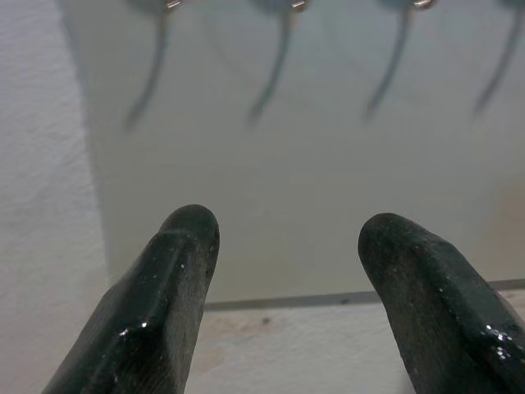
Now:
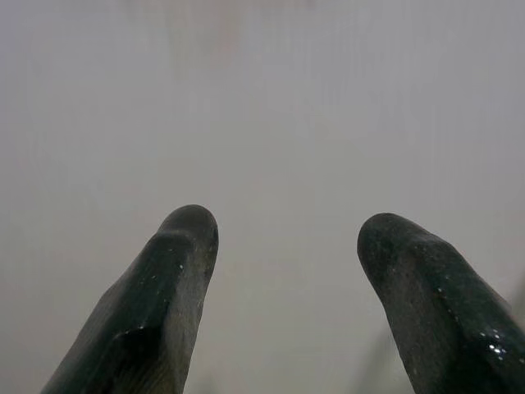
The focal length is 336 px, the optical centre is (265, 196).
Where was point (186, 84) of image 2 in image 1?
hidden
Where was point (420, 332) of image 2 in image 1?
on the gripper
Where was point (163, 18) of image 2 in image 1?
hidden
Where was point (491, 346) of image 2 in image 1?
on the gripper
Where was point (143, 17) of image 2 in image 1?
hidden
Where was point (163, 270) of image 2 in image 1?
on the gripper
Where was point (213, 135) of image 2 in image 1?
out of view
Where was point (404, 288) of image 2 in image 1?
on the gripper
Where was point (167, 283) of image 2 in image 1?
on the gripper
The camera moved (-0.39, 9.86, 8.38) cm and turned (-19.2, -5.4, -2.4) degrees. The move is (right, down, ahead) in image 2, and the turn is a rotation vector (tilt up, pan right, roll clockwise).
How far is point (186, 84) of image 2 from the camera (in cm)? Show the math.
Match in image 1: hidden, so can't triangulate
Depth by eye ≈ 18.3 cm
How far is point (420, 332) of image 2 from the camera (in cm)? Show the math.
Match in image 1: it moves with the camera, so can't triangulate
Depth by eye ≈ 6.9 cm
